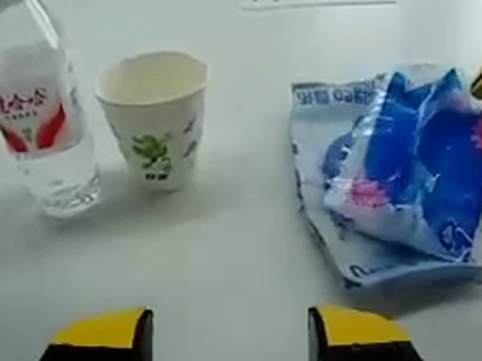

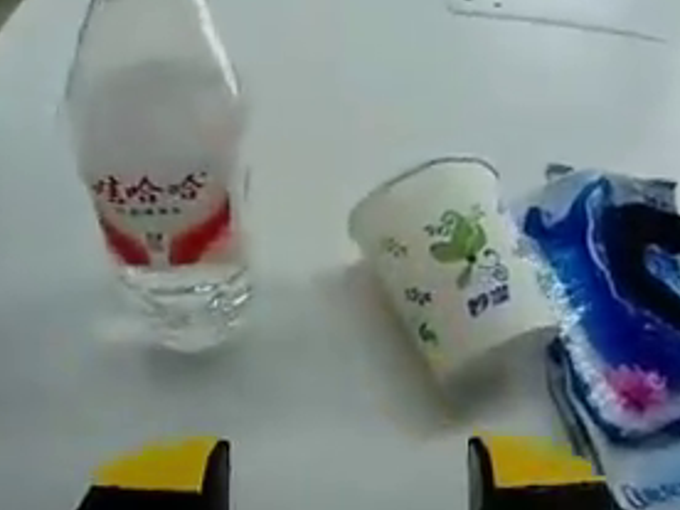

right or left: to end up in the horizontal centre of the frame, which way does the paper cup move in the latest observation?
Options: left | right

left

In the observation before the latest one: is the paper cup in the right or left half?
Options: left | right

left

